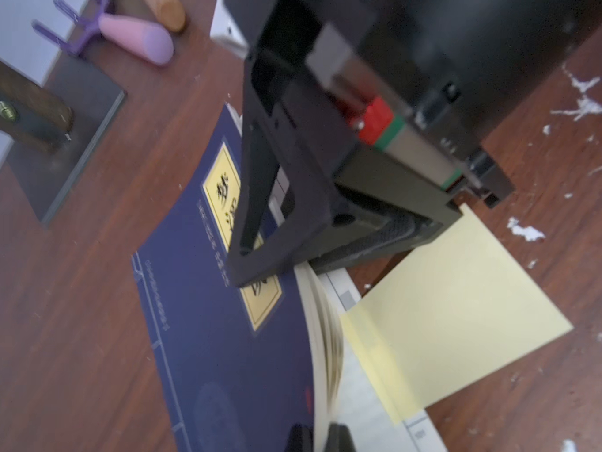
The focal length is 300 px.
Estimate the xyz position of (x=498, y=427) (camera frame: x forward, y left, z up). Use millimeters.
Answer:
(106, -78, -74)

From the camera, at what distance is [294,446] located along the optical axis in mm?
70

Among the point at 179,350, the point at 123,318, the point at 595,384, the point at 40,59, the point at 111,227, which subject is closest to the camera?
the point at 595,384

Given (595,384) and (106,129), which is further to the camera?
(106,129)

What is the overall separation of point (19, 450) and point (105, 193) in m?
0.207

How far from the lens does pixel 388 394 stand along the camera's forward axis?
12.6cm

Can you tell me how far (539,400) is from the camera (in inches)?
4.03

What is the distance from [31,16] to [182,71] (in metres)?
0.309

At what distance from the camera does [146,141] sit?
0.265 m

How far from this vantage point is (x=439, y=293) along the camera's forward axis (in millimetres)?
128

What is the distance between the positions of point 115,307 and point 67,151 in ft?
0.581

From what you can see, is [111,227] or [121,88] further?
[121,88]

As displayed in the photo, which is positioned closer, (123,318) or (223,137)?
(223,137)

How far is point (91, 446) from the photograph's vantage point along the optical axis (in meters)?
0.206

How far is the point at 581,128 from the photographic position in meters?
0.122

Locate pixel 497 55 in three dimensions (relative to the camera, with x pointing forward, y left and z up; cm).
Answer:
(6.1, -4.1, 3.3)

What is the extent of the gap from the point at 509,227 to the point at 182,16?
28.7 cm

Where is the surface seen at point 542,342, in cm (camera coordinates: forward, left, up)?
(10.7, -9.6, -4.3)

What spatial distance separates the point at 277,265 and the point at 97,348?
204 millimetres

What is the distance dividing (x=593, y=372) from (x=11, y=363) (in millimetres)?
416

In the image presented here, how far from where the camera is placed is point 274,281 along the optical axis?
133mm

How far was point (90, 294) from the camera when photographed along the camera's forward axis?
0.249m

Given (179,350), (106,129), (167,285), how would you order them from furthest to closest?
(106,129), (167,285), (179,350)
